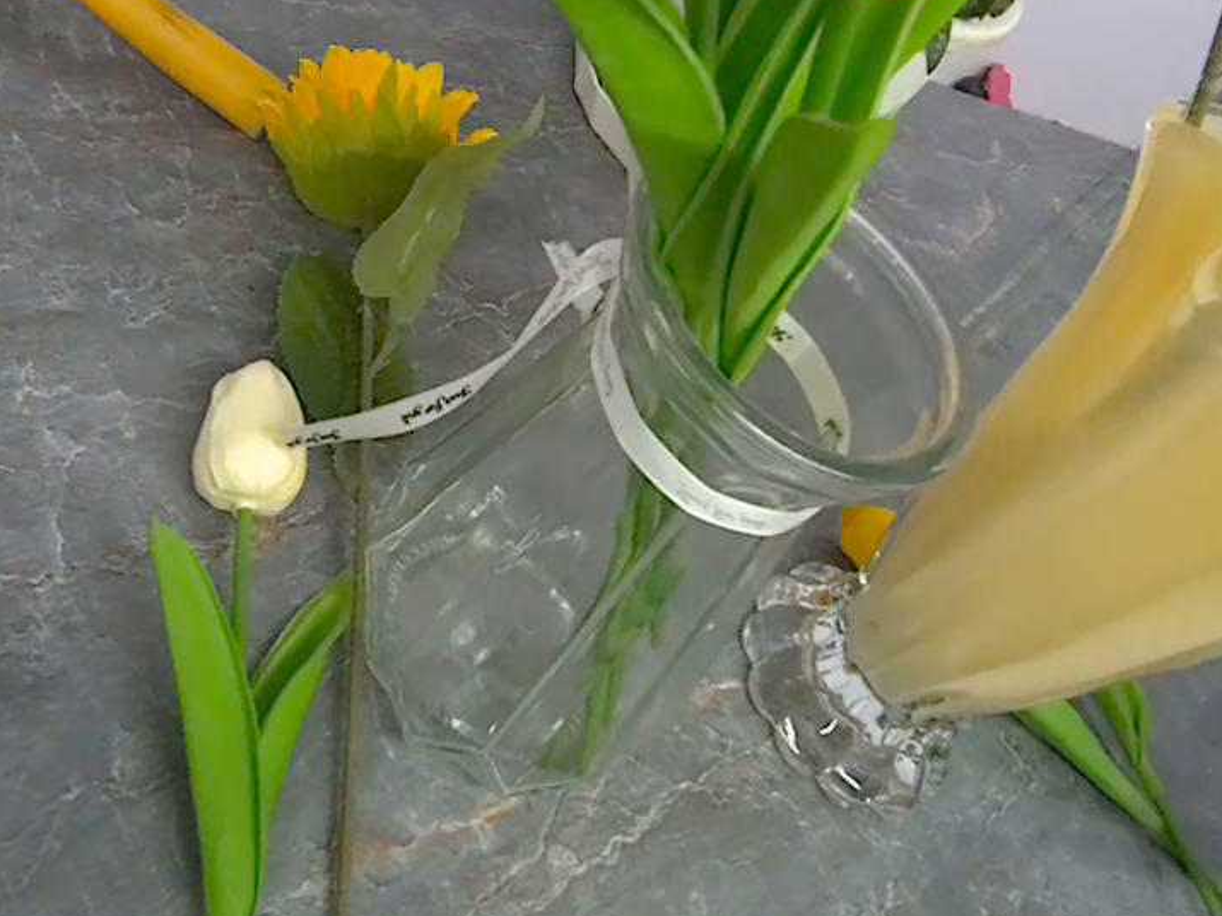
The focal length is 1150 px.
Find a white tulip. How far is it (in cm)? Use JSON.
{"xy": [248, 469], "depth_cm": 35.6}
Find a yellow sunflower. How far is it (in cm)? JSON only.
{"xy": [363, 118], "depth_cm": 42.2}
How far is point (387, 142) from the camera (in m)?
0.426
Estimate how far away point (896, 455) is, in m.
0.251
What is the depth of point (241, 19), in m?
0.513
